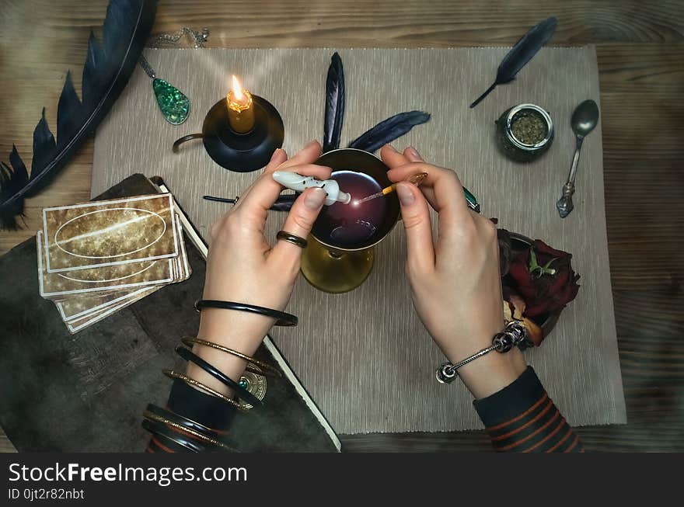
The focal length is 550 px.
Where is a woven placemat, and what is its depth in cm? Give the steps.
Position in the image: (380, 314)
Endpoints: (139, 70), (613, 338)
Size in the image = sqrt((613 - 139)^2 + (338 - 70)^2) = 545 px
Physical size ≈ 50.1 cm
Depth = focal length * physical size / size in the image = 550 * 50.1 / 545 = 50.6 cm
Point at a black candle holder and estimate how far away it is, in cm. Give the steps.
Position in the image: (237, 142)
Endpoints: (173, 144), (284, 132)
Size in the image = sqrt((284 - 173)^2 + (144 - 132)^2) = 112 px
Physical size ≈ 10.1 cm
Depth = focal length * physical size / size in the image = 550 * 10.1 / 112 = 49.6 cm
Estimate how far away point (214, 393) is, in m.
0.381
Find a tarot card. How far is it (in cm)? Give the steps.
Position in the image: (102, 276)
Endpoints: (39, 279), (172, 272)
Size in the image = sqrt((172 - 39)^2 + (279 - 272)^2) = 133 px
Physical size ≈ 11.4 cm
Depth = focal length * physical size / size in the image = 550 * 11.4 / 133 = 47.1 cm
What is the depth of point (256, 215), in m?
0.396
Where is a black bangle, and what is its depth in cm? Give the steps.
Position in the image: (249, 308)
Endpoints: (195, 301), (298, 319)
Size in the image = sqrt((298 - 195)^2 + (319 - 301)^2) = 105 px
Physical size ≈ 7.3 cm
Depth = focal length * physical size / size in the image = 550 * 7.3 / 105 = 38.2 cm
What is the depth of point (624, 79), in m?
0.545
